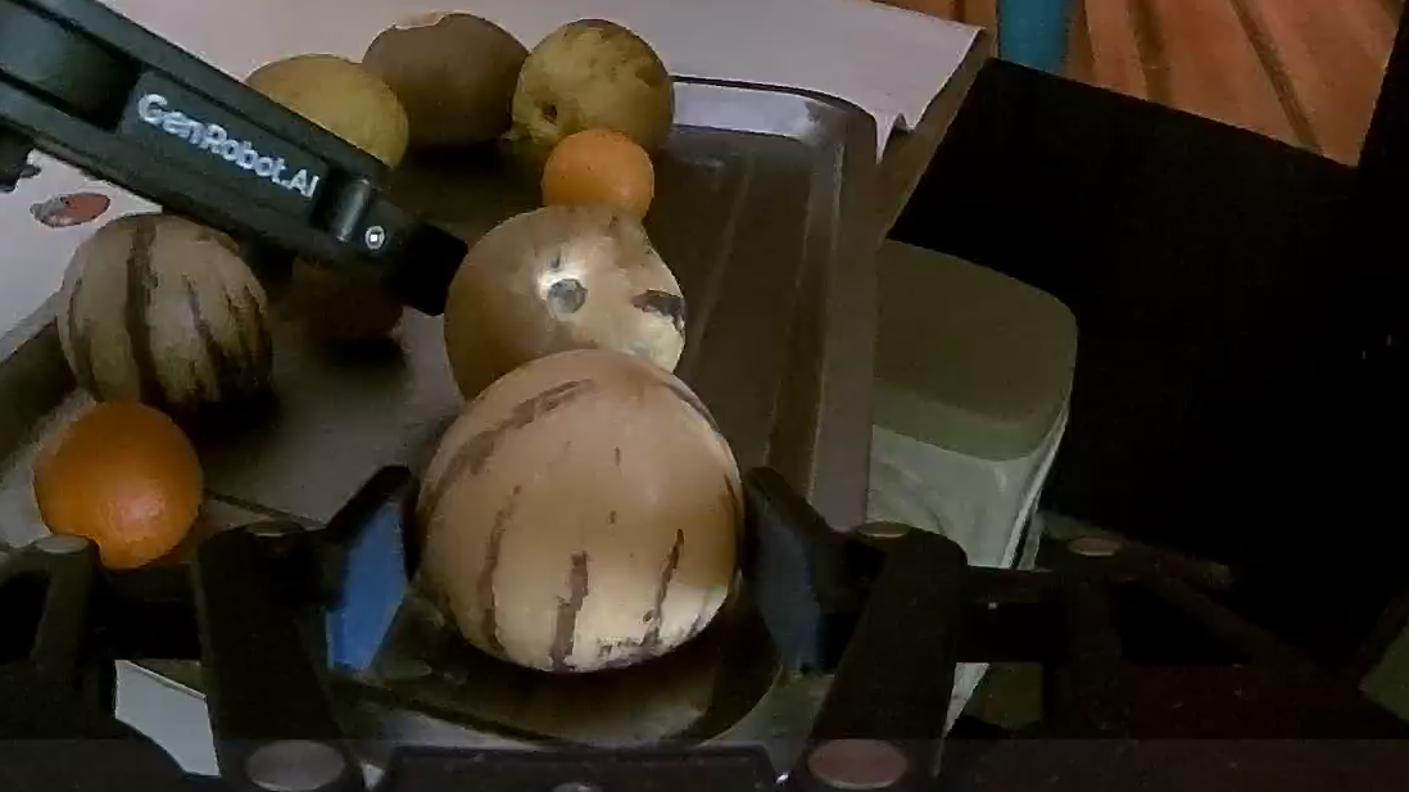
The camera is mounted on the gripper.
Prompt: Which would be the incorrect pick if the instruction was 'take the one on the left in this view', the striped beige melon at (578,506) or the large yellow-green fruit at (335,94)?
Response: the striped beige melon

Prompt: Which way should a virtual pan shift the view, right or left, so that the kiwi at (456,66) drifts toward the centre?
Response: left

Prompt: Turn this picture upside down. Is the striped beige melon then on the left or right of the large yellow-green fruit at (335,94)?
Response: left

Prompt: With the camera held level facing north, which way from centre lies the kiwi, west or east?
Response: west

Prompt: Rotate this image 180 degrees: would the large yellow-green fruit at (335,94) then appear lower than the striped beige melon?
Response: yes

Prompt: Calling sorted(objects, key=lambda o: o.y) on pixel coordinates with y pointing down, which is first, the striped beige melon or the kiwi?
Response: the kiwi

